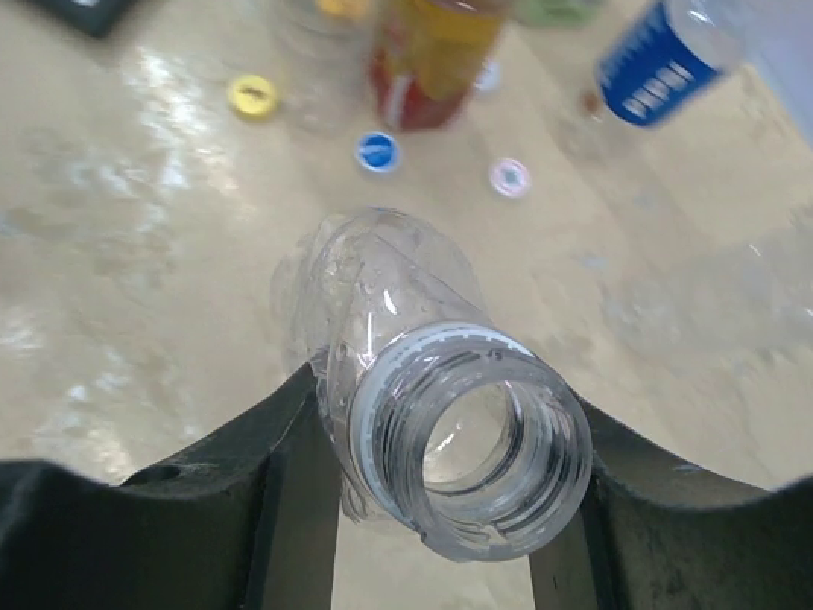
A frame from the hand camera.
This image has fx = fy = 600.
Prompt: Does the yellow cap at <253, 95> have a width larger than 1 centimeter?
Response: Yes.

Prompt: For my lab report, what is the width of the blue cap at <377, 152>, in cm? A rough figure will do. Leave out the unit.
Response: 3

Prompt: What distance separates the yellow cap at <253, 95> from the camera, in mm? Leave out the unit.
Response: 397

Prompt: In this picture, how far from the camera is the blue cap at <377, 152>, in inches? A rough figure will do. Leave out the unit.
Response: 16

